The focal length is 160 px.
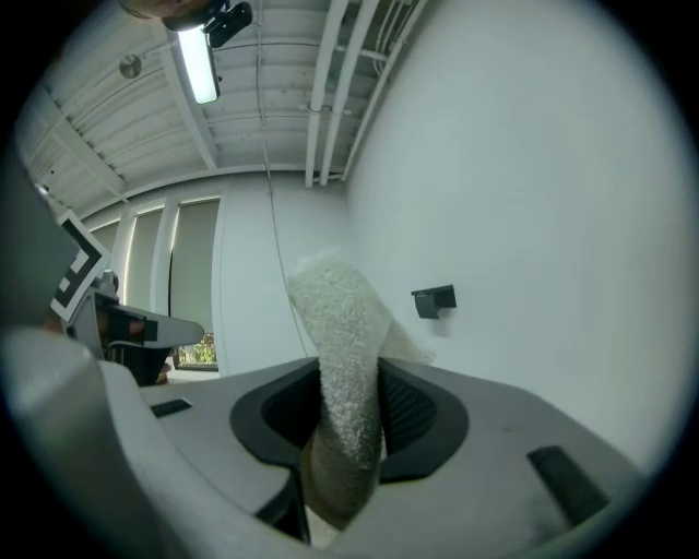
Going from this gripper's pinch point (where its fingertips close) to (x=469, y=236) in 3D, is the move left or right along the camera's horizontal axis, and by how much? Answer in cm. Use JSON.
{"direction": "right", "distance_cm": 47.5}

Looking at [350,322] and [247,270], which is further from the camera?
[247,270]

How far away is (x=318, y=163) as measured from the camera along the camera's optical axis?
180.6 centimetres

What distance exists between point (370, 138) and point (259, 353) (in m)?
2.282

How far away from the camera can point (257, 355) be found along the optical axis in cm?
138.7

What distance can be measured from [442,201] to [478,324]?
1.809 ft

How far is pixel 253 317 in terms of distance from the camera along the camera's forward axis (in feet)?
4.808

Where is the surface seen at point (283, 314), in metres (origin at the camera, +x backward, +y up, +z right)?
(-1.544, -0.432, -0.671)

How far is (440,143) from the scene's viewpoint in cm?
59.0

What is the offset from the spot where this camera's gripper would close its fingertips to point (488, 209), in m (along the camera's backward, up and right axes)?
(-0.352, 0.276, 0.497)

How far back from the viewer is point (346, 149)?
1784 mm

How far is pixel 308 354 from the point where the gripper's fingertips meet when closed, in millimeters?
1657

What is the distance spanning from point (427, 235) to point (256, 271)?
5.231ft

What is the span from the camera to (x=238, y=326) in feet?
4.595

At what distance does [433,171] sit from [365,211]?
85.7 centimetres

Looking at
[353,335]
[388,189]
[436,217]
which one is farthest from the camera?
[388,189]

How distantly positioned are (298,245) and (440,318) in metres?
1.515

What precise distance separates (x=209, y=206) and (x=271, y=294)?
1469mm

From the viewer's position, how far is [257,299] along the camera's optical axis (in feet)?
4.962

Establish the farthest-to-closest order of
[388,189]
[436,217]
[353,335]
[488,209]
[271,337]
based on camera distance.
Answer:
[271,337] > [388,189] > [436,217] > [488,209] > [353,335]

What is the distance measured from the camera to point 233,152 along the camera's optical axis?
1.456 metres

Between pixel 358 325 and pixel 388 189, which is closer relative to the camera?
pixel 358 325

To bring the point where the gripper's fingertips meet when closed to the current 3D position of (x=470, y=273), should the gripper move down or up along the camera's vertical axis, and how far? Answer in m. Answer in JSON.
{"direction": "up", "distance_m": 0.046}

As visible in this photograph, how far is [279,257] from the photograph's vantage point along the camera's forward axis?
5.433 feet

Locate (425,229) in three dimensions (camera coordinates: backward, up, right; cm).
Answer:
(-79.2, 21.8, 38.7)

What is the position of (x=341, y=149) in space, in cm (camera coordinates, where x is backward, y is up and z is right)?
(-177.7, 154.5, -11.6)

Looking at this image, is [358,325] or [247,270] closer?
[358,325]
